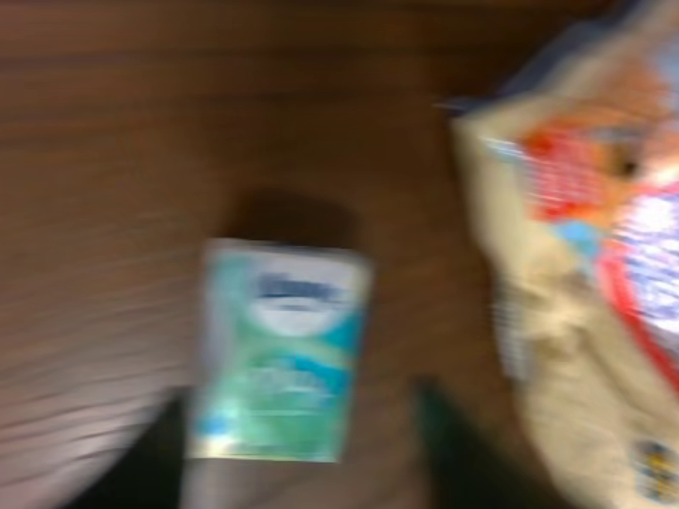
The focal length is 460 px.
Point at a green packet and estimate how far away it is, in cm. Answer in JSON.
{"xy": [287, 291], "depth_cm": 14.7}
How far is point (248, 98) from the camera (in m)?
0.17
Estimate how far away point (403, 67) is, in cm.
17.6
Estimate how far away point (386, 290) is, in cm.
18.6
